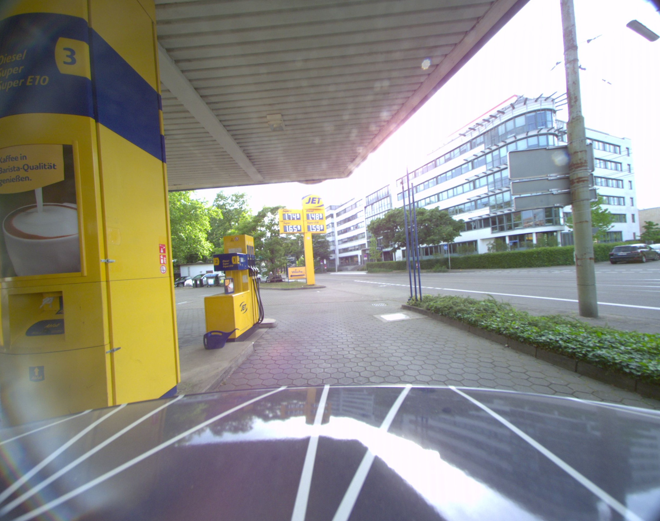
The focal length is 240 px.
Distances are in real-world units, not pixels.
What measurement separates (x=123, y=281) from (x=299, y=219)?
18.9 m

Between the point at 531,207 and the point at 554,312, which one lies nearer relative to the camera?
the point at 531,207

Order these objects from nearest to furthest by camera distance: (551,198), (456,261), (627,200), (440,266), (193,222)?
(551,198), (456,261), (440,266), (193,222), (627,200)

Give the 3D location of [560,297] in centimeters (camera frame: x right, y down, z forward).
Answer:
(915, 147, 972)

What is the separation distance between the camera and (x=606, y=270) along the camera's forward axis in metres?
18.2

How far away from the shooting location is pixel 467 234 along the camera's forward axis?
128 feet

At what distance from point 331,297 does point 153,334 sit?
1209 cm

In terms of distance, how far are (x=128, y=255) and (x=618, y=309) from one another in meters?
11.9

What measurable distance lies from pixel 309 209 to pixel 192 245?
24077 mm

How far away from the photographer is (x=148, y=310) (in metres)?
2.42

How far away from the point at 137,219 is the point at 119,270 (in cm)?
56

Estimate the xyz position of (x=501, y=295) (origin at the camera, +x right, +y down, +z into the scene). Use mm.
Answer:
(8001, 1617, 11355)

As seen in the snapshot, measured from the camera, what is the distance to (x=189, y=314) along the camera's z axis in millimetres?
10566

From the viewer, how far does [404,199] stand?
27.7 ft

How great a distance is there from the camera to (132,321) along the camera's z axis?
2.22 m

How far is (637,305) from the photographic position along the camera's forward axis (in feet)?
25.3

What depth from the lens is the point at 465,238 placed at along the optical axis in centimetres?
3946

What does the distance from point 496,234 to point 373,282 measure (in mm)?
23727

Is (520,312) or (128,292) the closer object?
(128,292)

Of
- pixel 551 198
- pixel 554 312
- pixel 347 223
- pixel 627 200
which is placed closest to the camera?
pixel 551 198

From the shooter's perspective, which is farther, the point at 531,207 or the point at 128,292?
the point at 531,207

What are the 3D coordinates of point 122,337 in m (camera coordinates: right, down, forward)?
(-1.81, 0.68, 2.10)

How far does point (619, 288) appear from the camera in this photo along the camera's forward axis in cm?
1071
